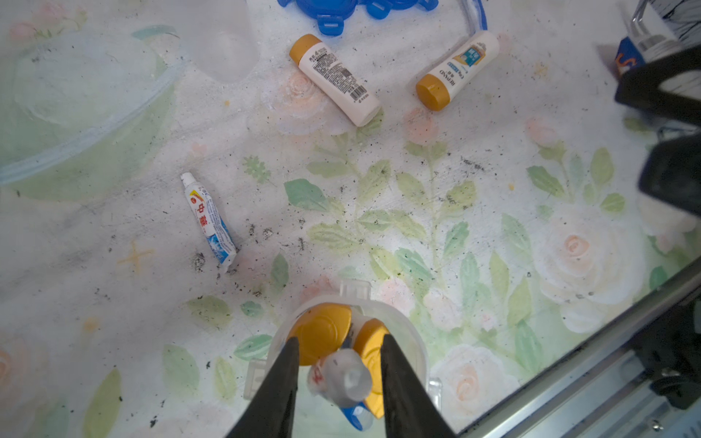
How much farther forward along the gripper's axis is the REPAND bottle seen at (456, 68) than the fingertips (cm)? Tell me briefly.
About 27.1 centimeters along the axis.
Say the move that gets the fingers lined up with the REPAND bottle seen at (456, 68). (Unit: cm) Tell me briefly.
Just 13.6 centimeters to the right and 9.9 centimeters up.
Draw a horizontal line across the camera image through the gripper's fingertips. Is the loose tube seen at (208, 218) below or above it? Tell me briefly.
The loose tube seen at (208, 218) appears above the gripper's fingertips in the camera image.
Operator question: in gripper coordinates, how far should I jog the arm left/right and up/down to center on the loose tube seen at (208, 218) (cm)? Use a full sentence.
Move the gripper 12.8 centimeters to the left and 2.3 centimeters down.
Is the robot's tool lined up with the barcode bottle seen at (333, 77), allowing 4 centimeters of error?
no
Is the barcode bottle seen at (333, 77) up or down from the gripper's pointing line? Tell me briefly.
Move up.
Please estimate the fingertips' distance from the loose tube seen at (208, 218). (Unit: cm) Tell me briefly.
I'd put it at 19.5 centimeters.
